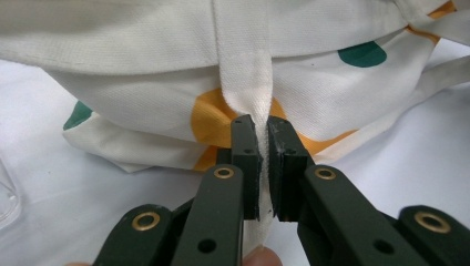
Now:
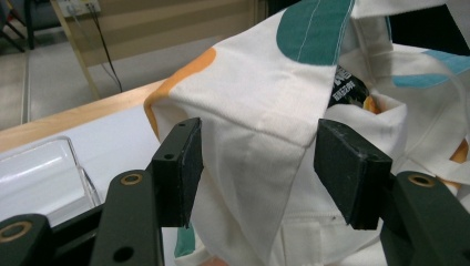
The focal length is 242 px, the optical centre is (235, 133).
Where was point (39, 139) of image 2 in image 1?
out of view
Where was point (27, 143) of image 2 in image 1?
out of view
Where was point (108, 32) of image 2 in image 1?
out of view
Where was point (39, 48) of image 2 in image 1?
out of view
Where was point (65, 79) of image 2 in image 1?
out of view
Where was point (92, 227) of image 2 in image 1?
on the gripper
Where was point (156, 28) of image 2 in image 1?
out of view
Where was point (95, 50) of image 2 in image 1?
out of view
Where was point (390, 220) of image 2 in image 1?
on the gripper
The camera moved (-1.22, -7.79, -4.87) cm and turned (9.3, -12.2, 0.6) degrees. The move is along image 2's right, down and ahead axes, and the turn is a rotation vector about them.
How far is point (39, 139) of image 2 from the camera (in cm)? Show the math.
Match in image 1: out of view, so can't triangulate
Depth by eye ≈ 34.8 cm
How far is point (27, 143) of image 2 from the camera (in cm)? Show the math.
Match in image 1: out of view, so can't triangulate
Depth by eye ≈ 34.2 cm
